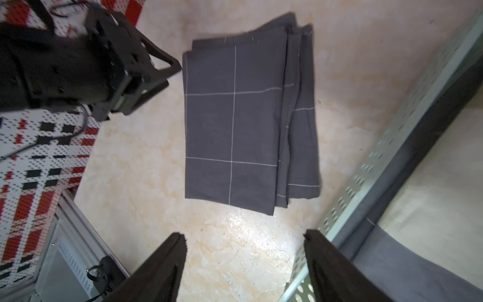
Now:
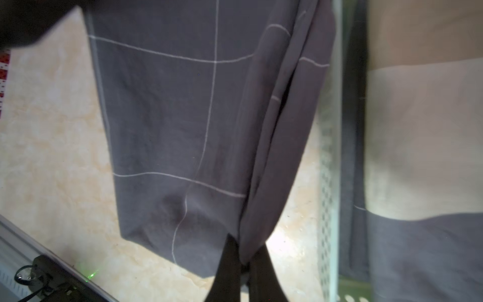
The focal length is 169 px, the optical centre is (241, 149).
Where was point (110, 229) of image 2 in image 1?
hidden
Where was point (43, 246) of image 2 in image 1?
[109, 248]
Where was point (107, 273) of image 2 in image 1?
hidden
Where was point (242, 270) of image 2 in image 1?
on the gripper
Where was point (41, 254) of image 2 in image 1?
[106, 255]
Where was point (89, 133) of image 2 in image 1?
[163, 161]
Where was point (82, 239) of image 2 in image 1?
[141, 251]
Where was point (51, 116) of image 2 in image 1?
[135, 142]
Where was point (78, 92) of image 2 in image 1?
[159, 126]
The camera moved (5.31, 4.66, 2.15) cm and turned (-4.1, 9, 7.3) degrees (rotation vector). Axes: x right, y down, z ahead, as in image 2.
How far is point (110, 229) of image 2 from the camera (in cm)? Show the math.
In image 1: hidden, so can't triangulate
Depth by eye ~ 28.4 cm
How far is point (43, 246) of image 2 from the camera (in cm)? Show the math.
In image 1: (109, 248)
Lens distortion: small, but non-square pixels can throw off triangulation
Depth by eye ~ 31.9 cm
